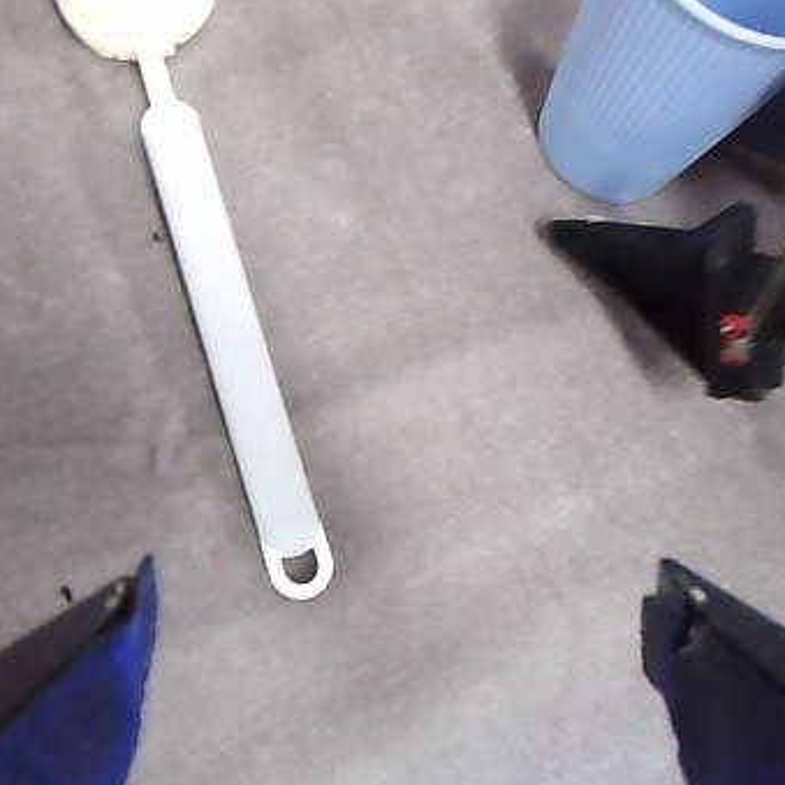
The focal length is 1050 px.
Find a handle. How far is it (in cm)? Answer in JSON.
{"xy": [290, 536], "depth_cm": 31.3}
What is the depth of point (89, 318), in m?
0.34
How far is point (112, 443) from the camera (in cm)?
32.0
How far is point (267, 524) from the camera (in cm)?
31.3
